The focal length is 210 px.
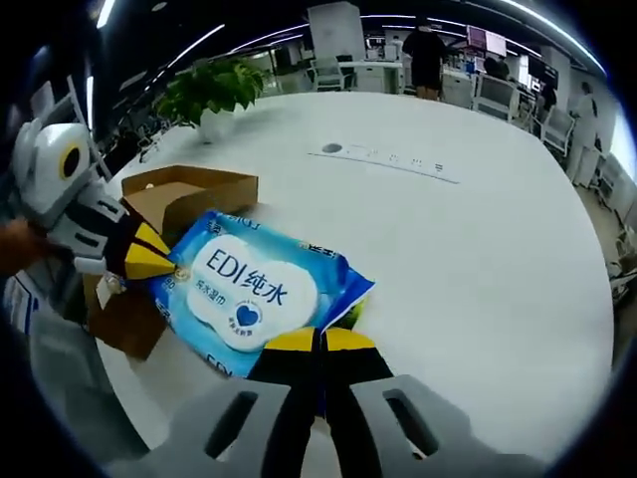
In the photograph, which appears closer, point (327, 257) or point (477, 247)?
point (327, 257)

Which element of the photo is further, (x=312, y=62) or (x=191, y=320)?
(x=312, y=62)

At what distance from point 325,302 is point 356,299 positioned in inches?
0.82

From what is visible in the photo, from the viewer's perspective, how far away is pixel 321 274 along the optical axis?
0.138m

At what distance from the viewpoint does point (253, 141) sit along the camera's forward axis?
0.509 metres

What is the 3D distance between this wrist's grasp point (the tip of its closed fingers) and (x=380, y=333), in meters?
0.068

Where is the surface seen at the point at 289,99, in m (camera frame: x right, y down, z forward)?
(-0.143, -0.646, 0.836)

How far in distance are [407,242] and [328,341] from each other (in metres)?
0.173

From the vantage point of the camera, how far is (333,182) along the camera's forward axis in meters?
0.323

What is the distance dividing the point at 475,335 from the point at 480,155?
386mm

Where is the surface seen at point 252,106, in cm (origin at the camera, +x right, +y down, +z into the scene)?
(-34.7, -67.1, 89.9)

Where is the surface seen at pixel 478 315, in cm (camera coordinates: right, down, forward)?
(15.9, 8.0, 15.4)

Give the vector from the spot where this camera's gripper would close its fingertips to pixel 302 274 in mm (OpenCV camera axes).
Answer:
(-23, -29, 11)

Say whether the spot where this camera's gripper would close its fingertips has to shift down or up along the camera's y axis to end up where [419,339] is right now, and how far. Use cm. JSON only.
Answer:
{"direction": "down", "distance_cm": 3.8}

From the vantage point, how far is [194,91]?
1.373 feet

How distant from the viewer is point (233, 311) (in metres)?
0.127

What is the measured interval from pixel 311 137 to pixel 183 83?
1.383 ft

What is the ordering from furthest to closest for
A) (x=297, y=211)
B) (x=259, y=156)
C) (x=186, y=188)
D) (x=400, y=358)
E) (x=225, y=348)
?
(x=259, y=156)
(x=186, y=188)
(x=297, y=211)
(x=400, y=358)
(x=225, y=348)

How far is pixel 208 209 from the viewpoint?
22.2cm

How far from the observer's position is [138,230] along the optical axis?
0.132 meters

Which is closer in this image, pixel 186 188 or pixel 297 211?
pixel 297 211

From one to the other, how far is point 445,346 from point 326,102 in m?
0.816

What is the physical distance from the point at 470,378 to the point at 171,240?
331 mm

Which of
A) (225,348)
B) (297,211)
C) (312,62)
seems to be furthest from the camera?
(312,62)

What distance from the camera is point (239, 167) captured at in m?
0.417

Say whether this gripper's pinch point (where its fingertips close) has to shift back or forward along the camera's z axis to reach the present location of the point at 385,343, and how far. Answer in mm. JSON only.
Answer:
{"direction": "forward", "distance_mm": 34}

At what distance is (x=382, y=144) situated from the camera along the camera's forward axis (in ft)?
1.277
